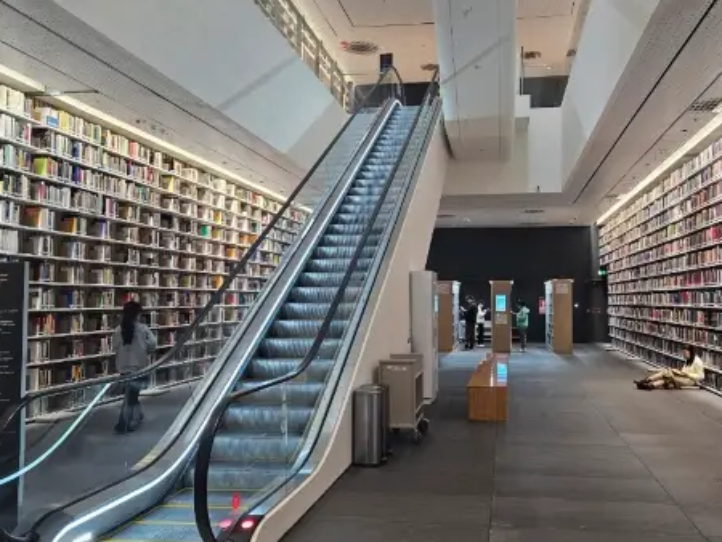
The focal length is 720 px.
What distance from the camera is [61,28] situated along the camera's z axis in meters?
6.49

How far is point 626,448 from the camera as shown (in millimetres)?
6632

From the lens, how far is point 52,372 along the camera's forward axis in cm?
875

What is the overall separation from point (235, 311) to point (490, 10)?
476cm

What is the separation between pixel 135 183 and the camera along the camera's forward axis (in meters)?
10.3

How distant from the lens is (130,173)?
10.2 meters

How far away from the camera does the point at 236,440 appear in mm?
5712

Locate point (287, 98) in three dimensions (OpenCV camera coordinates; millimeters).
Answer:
(-1145, -2742, 11543)

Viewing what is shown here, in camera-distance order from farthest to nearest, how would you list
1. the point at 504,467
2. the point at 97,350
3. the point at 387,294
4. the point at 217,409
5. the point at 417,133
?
the point at 417,133 > the point at 97,350 > the point at 387,294 > the point at 504,467 > the point at 217,409

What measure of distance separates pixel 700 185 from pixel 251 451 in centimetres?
820

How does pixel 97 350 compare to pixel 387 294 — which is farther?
pixel 97 350

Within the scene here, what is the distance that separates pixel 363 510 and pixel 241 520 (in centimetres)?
104

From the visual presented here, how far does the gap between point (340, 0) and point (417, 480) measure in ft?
36.5

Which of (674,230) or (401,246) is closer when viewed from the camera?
(401,246)

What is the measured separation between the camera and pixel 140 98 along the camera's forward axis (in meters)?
8.55

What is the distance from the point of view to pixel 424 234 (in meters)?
10.8

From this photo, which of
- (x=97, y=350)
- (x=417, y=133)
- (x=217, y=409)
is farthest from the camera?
(x=417, y=133)

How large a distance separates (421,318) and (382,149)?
4400mm

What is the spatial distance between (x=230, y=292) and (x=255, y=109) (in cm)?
416

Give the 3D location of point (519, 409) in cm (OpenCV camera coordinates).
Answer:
(200, 175, 902)

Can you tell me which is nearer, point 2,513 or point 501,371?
point 2,513

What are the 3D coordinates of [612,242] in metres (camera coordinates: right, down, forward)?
(6.85, -0.77, 19.19)

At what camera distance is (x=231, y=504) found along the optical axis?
432 cm
